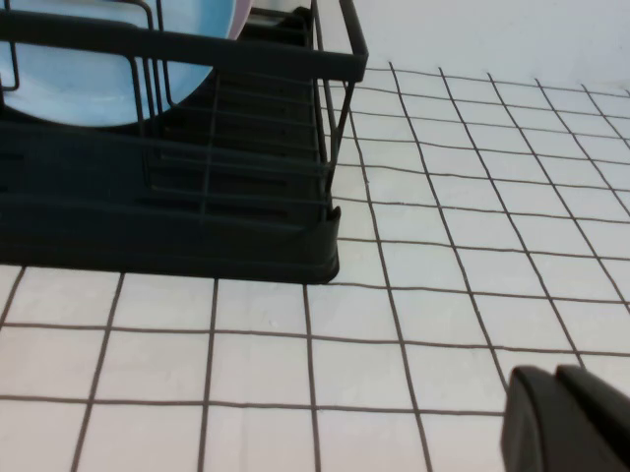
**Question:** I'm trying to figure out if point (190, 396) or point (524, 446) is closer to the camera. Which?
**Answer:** point (524, 446)

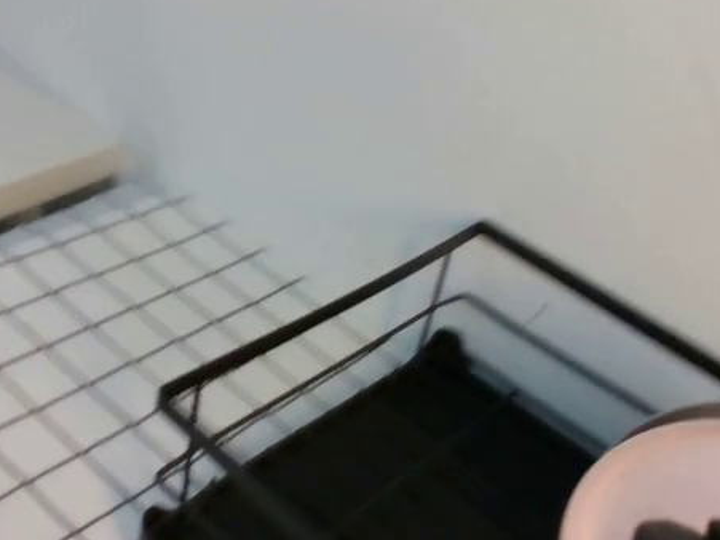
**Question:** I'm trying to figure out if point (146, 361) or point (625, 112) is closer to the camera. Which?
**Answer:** point (625, 112)

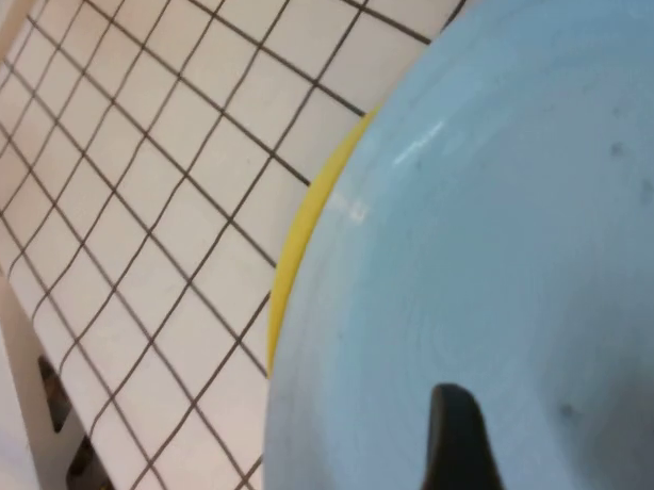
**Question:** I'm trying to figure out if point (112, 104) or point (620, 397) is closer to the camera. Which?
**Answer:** point (620, 397)

